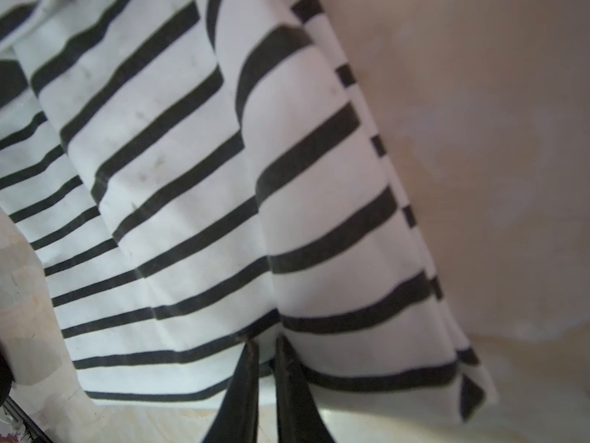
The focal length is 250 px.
the spot at (350, 45) depth (from camera) ... 65 millimetres
estimated depth of the spot at (485, 307) ... 71 millimetres
direct distance the spot at (184, 356)–the spot at (130, 129) ... 93 millimetres
